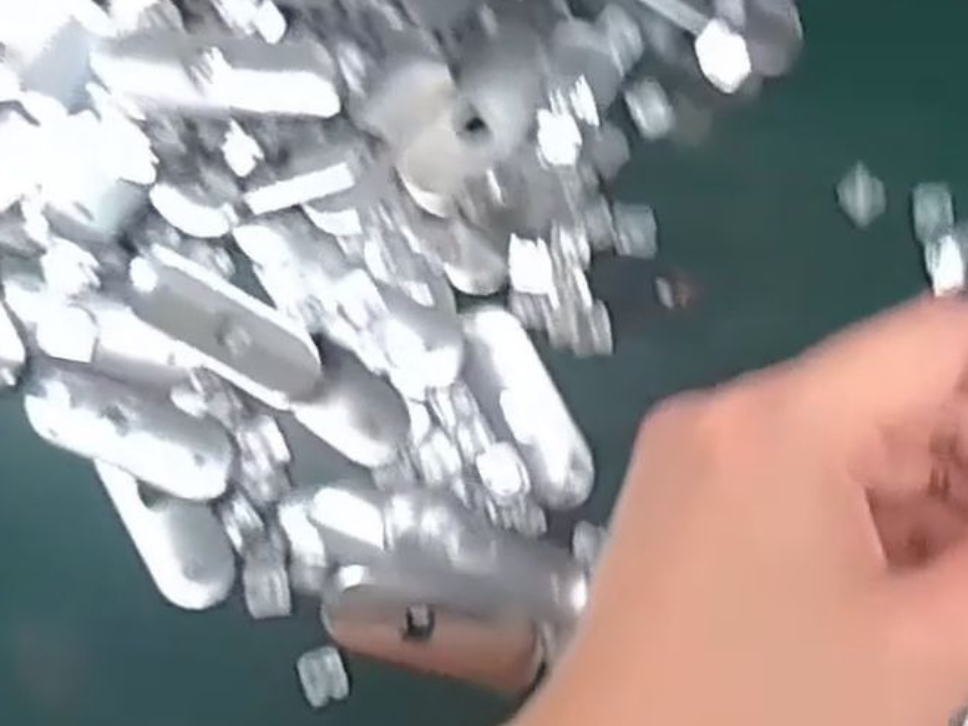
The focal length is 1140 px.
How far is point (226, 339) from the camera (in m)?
0.266
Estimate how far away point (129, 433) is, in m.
0.264
